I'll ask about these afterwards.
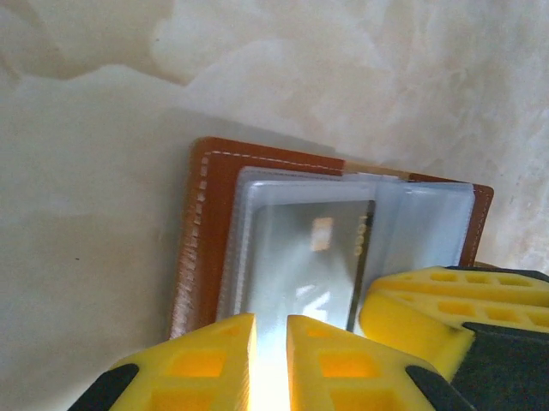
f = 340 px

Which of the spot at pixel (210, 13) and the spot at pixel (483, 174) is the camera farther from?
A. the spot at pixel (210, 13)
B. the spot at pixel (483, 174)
B
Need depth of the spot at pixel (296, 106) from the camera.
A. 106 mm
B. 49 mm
A
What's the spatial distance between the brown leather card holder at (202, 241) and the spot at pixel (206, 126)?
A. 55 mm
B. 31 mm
B
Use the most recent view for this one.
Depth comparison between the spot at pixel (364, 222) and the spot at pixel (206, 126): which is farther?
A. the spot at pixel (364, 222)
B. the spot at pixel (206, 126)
A
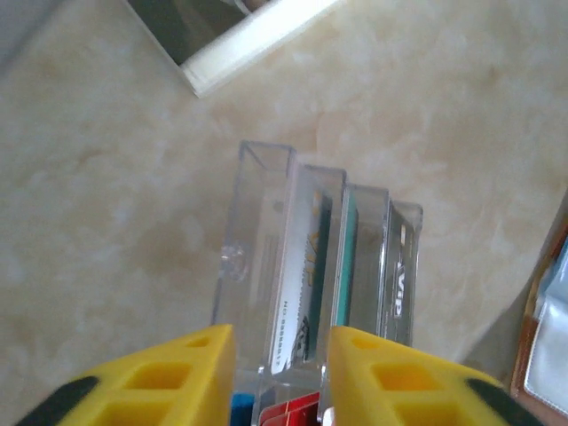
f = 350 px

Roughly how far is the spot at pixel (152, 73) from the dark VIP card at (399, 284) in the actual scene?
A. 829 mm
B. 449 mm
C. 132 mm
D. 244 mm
D
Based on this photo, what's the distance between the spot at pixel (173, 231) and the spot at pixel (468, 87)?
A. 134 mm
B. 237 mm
B
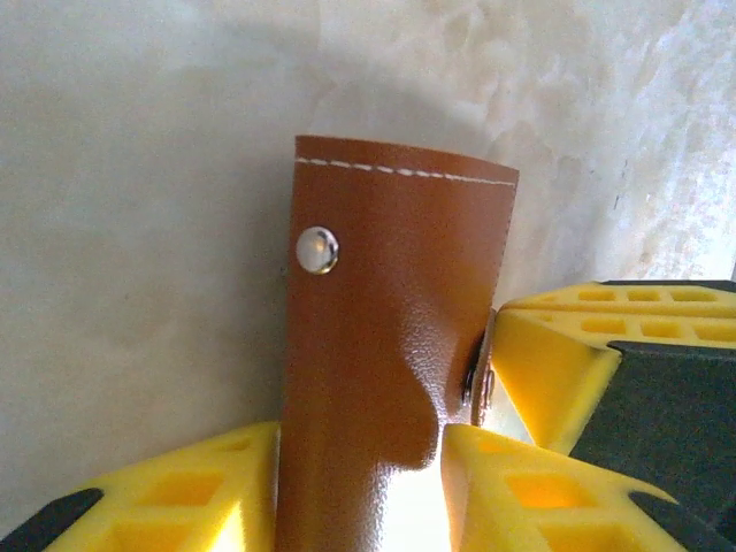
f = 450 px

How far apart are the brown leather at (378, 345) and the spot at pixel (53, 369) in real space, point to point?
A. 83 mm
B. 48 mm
B
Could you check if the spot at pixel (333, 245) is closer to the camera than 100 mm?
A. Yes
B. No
A
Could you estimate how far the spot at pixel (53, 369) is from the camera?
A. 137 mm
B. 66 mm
B
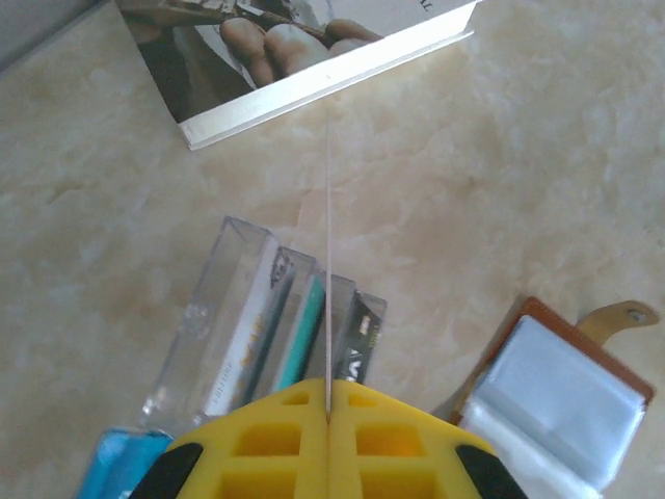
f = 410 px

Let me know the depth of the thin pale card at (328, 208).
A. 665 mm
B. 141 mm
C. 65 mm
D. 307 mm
D
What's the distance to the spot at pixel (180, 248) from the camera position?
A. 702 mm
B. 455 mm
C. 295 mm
C
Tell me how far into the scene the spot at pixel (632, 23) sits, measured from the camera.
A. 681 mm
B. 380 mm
B
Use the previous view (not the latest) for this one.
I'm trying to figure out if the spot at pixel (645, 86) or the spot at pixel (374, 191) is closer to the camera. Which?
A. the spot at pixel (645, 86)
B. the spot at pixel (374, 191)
B
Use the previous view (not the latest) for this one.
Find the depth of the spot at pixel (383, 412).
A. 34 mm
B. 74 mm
B
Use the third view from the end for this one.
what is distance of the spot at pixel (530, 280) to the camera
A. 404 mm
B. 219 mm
B
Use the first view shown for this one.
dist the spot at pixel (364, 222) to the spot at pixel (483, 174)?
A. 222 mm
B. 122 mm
B
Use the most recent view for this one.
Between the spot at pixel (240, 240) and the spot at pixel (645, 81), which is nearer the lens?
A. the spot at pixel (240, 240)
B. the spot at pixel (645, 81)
A
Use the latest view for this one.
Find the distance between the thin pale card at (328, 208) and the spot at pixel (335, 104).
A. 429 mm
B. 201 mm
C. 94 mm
C
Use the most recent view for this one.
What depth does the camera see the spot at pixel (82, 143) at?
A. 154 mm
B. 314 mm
B
